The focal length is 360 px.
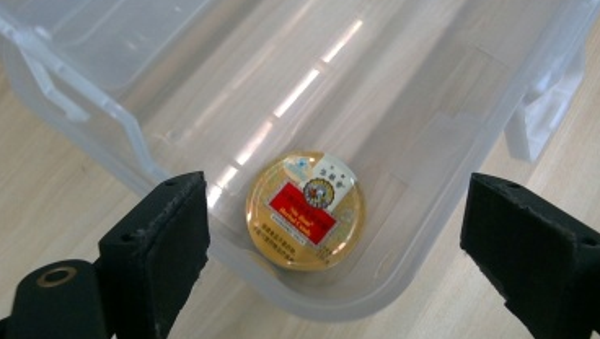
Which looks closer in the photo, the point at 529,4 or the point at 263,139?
the point at 263,139

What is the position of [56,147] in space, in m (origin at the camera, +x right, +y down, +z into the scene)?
(-0.165, -0.015, 0.241)

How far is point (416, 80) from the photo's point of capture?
25.5 centimetres

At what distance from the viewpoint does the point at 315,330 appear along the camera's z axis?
208 millimetres

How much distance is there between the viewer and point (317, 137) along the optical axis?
9.56 inches

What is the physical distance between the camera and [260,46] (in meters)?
0.263

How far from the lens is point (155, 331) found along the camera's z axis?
6.8 cm

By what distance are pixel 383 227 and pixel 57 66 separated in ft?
0.843

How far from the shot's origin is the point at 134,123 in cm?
24.6

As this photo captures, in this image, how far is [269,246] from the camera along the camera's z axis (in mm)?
198

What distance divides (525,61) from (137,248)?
0.295 meters

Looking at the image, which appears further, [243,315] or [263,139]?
[263,139]

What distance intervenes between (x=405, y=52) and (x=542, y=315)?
0.740ft

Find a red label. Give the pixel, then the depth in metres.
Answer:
(307, 209), 0.201 metres

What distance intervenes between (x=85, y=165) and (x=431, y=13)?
274 mm

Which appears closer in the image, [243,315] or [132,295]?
[132,295]

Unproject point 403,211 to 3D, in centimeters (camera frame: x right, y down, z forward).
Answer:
(6.7, 2.7, 22.8)

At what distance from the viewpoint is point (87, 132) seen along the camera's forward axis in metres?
0.244
